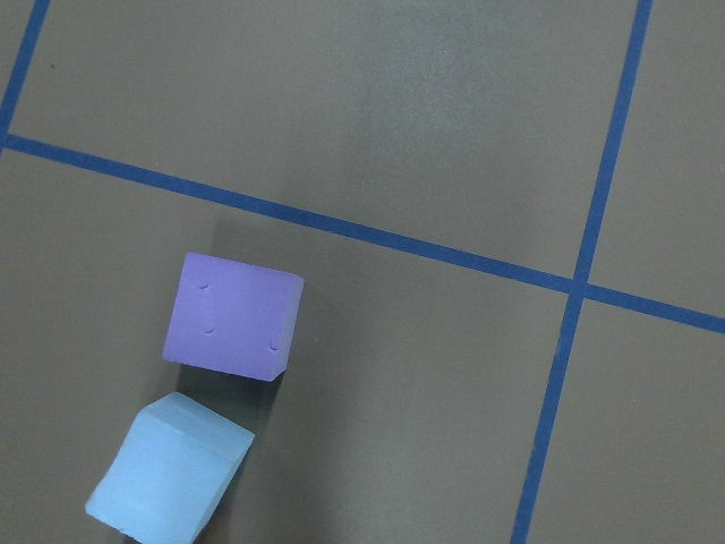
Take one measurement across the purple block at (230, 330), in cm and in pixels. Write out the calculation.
Real size ≈ 5.9 cm
Edges: (222, 370), (244, 264)
Size in the image = √((244 - 222)² + (370 - 264)²) = 108 px
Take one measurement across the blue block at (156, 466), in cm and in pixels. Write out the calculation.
Real size ≈ 5.9 cm
Edges: (121, 446), (218, 500)
Size in the image = √((218 - 121)² + (500 - 446)²) = 111 px
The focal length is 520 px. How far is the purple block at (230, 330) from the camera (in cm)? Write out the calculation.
Distance from the camera = focal length × real size / size in the image = 520 × 5.9 / 108 = 28.4 cm
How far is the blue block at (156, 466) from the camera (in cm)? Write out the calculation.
Distance from the camera = focal length × real size / size in the image = 520 × 5.9 / 111 = 27.6 cm
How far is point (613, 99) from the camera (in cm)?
36.0
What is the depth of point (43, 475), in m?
0.336
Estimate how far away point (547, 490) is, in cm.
34.2
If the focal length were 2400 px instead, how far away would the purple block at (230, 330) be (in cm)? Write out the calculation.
Distance from the camera = focal length × real size / size in the image = 2400 × 5.9 / 108 = 131.1 cm
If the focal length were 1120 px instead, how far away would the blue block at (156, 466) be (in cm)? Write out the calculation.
Distance from the camera = focal length × real size / size in the image = 1120 × 5.9 / 111 = 59.5 cm
